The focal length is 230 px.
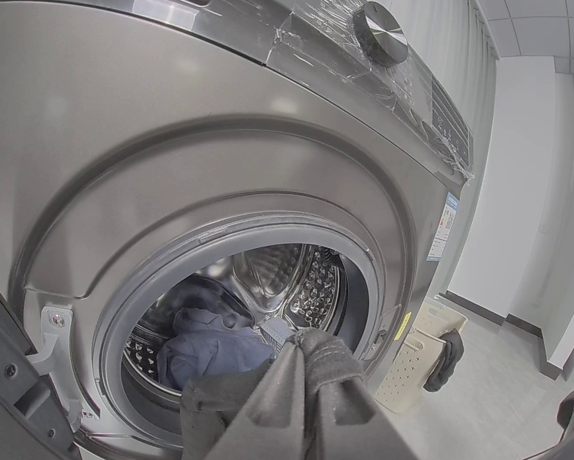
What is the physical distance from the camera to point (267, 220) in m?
0.16

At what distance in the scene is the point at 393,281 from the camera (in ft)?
0.94

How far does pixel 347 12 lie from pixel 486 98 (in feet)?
8.37

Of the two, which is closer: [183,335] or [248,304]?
[183,335]

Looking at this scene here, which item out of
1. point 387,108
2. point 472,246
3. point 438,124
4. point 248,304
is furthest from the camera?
point 472,246

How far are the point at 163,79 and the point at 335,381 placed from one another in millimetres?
157

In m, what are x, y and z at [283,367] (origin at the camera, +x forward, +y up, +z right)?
(0.068, -0.045, -0.002)

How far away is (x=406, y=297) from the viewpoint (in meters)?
0.31

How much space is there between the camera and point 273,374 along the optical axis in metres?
0.07

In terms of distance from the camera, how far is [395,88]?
165 mm

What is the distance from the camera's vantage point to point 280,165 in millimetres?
160

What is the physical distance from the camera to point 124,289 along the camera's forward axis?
12.8 centimetres

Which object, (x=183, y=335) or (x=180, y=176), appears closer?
(x=180, y=176)

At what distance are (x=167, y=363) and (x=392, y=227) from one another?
435 millimetres

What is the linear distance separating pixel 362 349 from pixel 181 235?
291 millimetres

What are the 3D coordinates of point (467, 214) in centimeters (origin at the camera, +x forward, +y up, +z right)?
(174.7, 12.8, 169.4)

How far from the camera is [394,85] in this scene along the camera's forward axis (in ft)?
0.54

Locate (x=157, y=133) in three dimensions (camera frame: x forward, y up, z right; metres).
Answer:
(0.110, 0.052, -0.072)

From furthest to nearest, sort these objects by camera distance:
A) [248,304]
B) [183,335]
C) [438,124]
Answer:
1. [248,304]
2. [183,335]
3. [438,124]

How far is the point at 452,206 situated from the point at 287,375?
0.37m

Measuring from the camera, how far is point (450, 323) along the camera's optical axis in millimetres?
785

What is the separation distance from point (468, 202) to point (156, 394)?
7.710 ft

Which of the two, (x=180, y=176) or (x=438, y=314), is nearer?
(x=180, y=176)
